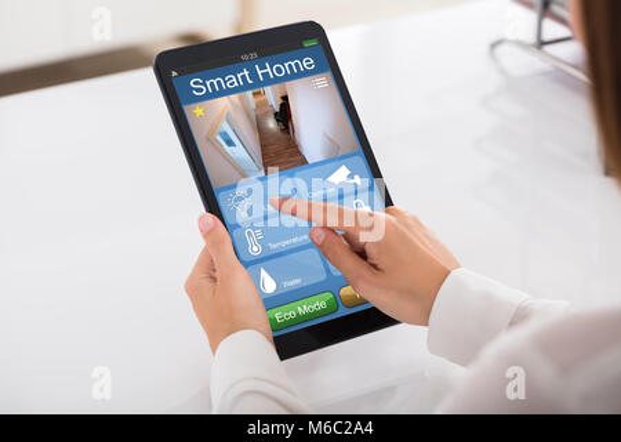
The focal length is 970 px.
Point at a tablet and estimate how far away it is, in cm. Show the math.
Position in the image: (279, 152)
Edges: (238, 36), (331, 343)
Size in the image = √((331 - 238)² + (343 - 36)²) = 321 px
Real size ≈ 18.5 cm
Depth = focal length · real size / size in the image = 970 · 18.5 / 321 = 55.9 cm
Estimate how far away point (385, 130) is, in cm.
70.2
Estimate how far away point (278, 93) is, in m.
0.572
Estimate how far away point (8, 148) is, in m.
0.678
